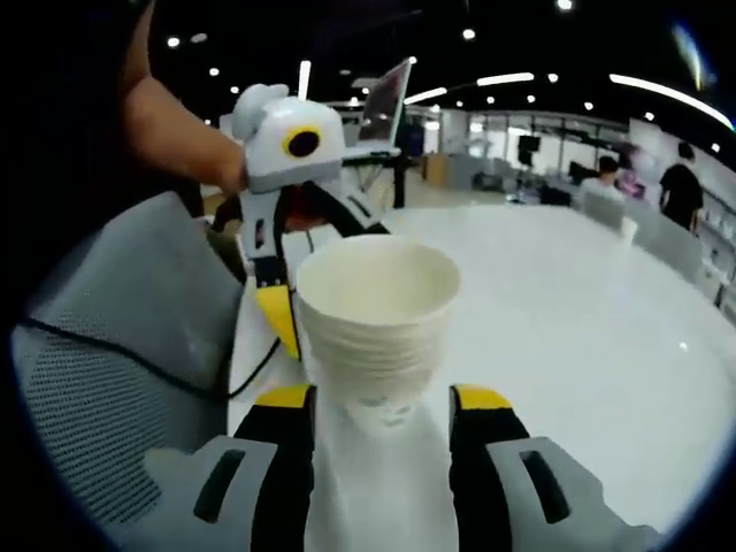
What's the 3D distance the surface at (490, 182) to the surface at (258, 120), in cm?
approx 587.5 cm
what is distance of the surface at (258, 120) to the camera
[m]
Estimated at 0.126 m.
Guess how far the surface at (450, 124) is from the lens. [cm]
Depth: 498.6 cm.
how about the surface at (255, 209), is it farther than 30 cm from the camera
Nope
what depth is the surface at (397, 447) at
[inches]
I'd estimate 5.2 in.
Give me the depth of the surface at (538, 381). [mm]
The depth is 167 mm.
